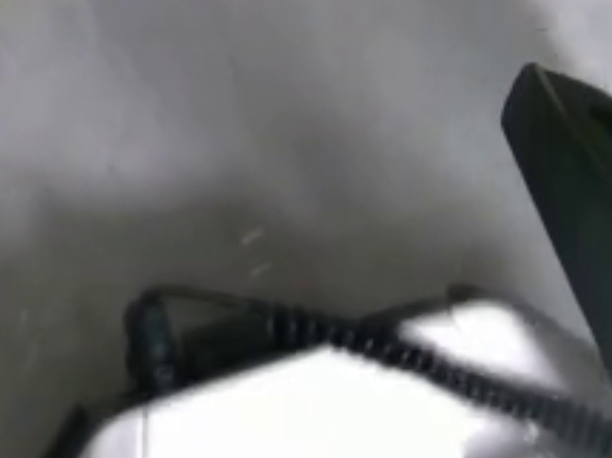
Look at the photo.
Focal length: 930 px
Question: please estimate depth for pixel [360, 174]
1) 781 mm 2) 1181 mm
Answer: 1)

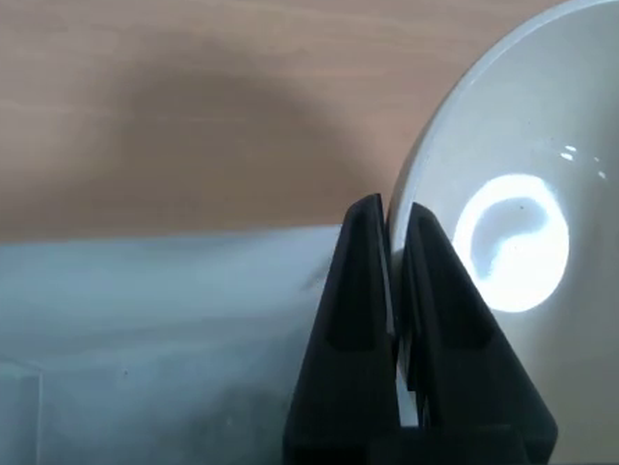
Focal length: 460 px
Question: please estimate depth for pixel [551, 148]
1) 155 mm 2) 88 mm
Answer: 1)

